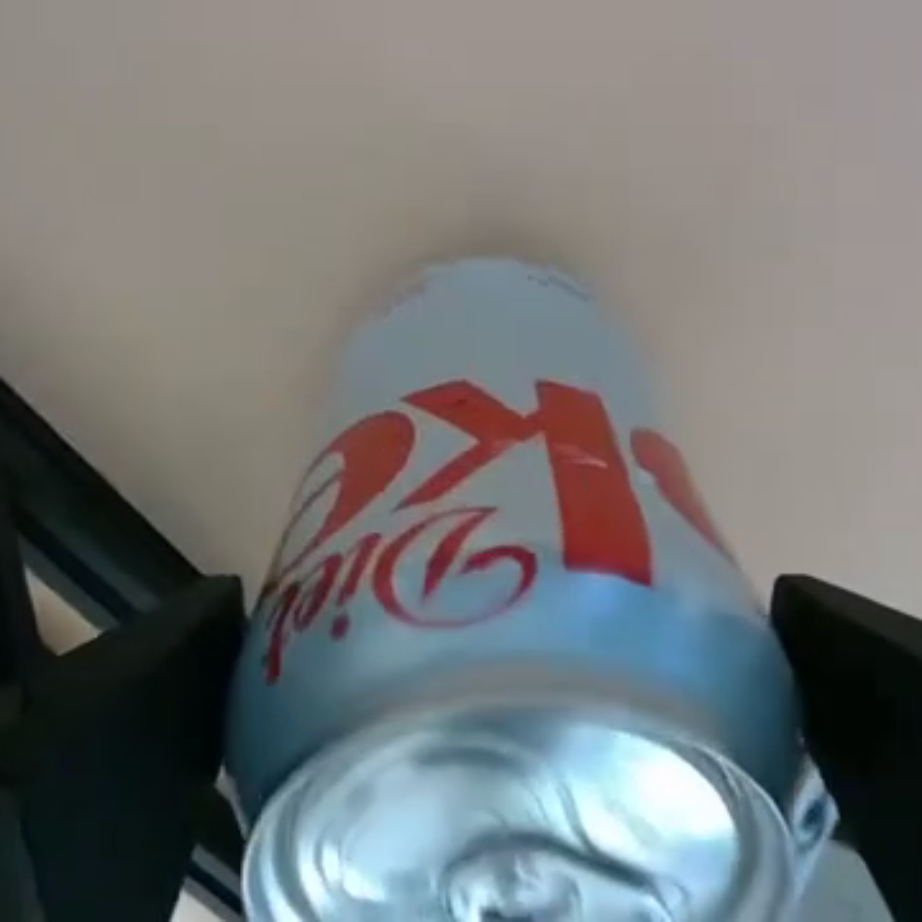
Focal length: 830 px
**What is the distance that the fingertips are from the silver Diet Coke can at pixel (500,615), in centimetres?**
approximately 3.5 cm

